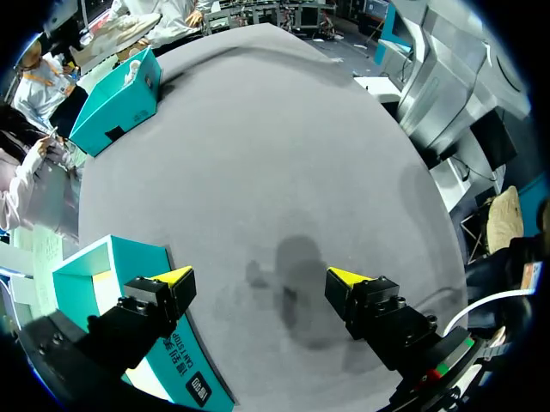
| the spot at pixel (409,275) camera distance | 25.8 centimetres |
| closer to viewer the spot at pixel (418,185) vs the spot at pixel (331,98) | the spot at pixel (418,185) |
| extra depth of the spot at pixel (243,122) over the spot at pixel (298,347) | 14.0 centimetres |
